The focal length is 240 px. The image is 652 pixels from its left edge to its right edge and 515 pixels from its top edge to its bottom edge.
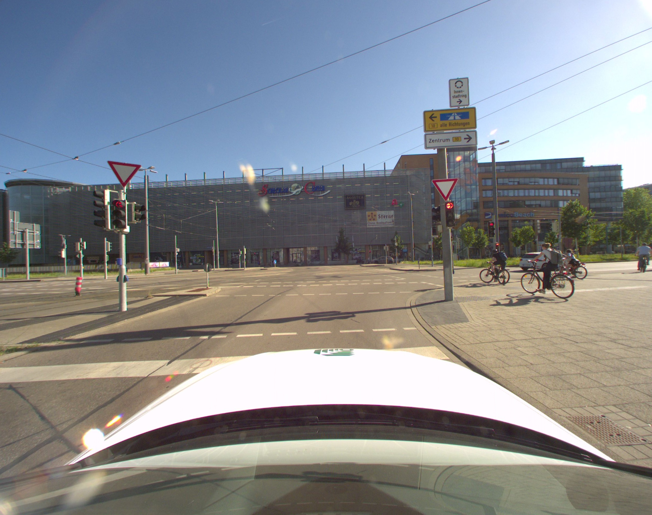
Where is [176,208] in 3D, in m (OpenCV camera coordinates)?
(-41.52, -12.62, 65.77)

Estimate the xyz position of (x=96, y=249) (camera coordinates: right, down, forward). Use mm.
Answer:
(-63444, -1792, 66101)

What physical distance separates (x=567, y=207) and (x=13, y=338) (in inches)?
1546

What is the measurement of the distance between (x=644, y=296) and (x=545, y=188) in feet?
268

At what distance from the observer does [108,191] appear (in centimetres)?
699

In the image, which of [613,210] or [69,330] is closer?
[69,330]

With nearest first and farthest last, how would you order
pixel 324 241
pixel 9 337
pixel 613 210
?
pixel 9 337, pixel 324 241, pixel 613 210

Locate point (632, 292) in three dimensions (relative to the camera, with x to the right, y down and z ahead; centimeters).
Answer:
(931, 112, 752)

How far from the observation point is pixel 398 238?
175ft

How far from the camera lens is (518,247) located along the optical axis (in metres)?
57.1

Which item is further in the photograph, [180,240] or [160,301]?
[180,240]

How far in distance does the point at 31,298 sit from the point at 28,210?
3548 inches

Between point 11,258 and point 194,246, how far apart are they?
3912 centimetres

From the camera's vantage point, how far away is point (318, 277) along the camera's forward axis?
57.7ft

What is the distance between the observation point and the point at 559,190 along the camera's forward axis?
6835 centimetres

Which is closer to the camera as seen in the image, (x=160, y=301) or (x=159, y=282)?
(x=160, y=301)

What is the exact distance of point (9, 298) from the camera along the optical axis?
10894 millimetres

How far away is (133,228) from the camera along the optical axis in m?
65.9

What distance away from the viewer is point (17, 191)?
66.6 m

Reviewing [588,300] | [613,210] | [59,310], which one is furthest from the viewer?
[613,210]

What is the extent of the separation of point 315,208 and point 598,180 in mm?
85360

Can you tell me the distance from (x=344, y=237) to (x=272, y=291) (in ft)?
144

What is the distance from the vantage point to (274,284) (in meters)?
13.8
